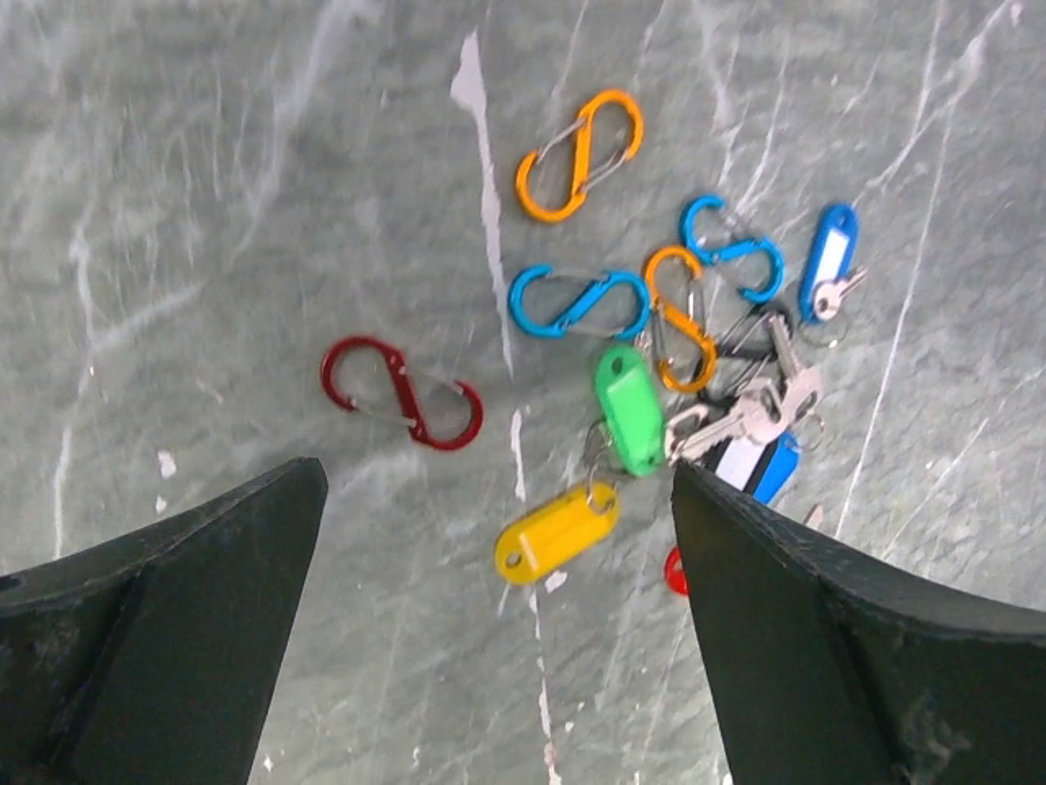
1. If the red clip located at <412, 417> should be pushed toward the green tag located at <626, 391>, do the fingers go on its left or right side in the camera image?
left
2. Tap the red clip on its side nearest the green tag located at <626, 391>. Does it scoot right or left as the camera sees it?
left
